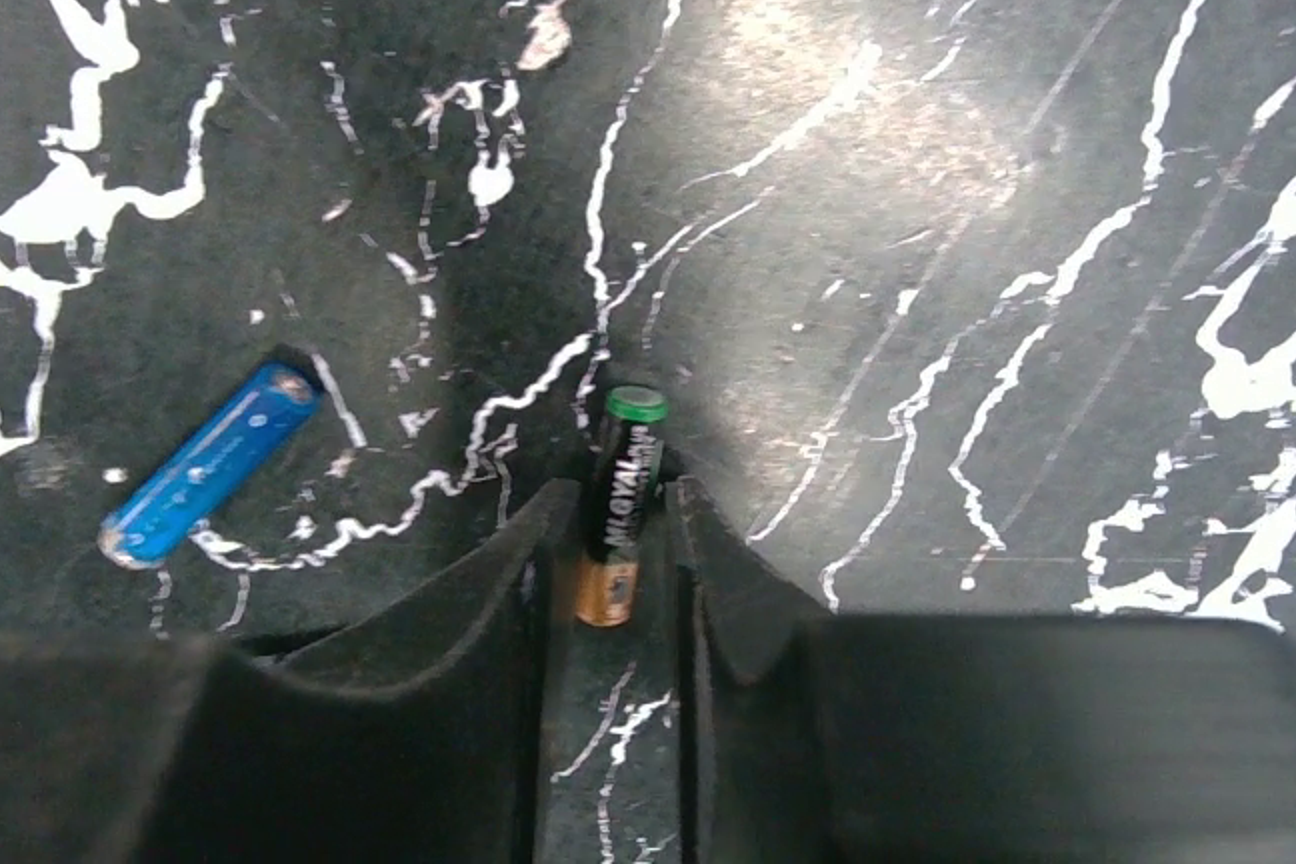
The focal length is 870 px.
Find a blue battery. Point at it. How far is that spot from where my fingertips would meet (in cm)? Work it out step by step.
Where the fingertips would meet: pixel (615, 495), depth ~ 14.9 cm
Blue battery: pixel (263, 415), depth ~ 13.3 cm
Ahead = object depth - fingertip depth = 13.3 - 14.9 = -1.6 cm
Right of the fingertips ~ -5.4 cm
Down from the fingertips ~ -1.4 cm
Distance = sqrt(ahead**2 + right**2 + down**2) = sqrt((-1.6)**2 + (-5.4)**2 + (-1.4)**2) = 5.8 cm
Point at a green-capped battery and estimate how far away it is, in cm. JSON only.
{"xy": [627, 465], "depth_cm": 14.5}
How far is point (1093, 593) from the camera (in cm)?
16.8
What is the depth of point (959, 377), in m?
0.148
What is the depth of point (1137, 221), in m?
0.140
